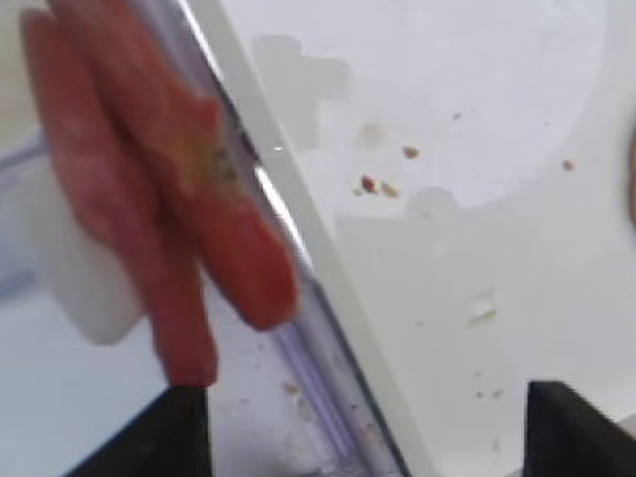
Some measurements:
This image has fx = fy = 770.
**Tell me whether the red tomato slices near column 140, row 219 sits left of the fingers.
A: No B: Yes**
B

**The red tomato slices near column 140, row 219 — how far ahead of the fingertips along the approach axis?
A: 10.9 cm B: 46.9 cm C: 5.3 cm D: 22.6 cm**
C

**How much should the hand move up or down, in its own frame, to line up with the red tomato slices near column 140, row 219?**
up 1.9 cm

